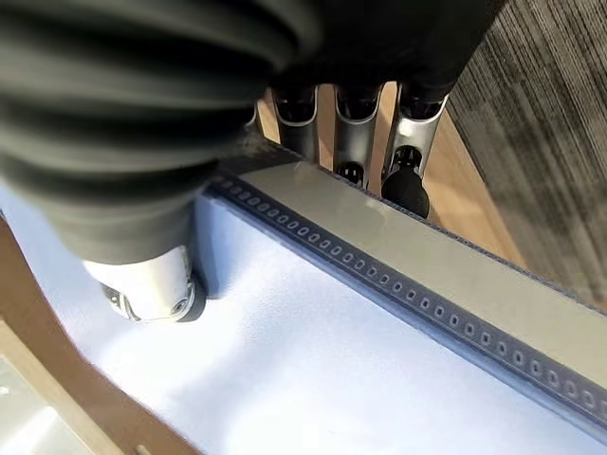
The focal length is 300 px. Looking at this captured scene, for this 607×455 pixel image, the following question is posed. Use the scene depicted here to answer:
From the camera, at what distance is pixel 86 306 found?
0.149 meters

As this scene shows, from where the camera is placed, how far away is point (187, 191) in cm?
6.2

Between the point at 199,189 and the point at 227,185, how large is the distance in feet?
0.052

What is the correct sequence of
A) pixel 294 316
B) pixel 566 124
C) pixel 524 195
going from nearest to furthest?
1. pixel 294 316
2. pixel 566 124
3. pixel 524 195

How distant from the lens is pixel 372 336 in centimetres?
7.1

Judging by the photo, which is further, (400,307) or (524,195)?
(524,195)

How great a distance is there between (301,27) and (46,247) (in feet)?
0.487

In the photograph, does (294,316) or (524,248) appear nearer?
(294,316)

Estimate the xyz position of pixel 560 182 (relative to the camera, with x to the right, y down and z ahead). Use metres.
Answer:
(0.557, -0.125, 0.609)

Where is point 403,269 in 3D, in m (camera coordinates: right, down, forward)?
(0.028, 0.007, 0.072)

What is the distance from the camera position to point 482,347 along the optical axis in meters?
0.062

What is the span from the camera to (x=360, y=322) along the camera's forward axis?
72 mm

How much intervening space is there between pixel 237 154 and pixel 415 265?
61 mm

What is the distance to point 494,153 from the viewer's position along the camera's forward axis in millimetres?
670

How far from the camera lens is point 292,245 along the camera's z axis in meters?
0.073

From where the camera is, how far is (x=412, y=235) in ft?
0.276

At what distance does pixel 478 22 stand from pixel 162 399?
0.190m

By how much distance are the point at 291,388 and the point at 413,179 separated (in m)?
0.097

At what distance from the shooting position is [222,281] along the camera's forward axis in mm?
90

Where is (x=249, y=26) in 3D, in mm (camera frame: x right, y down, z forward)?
(-6, -34, 47)

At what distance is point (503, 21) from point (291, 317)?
2.401 feet

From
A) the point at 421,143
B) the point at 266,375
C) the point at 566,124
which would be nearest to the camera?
the point at 266,375

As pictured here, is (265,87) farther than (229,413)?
No
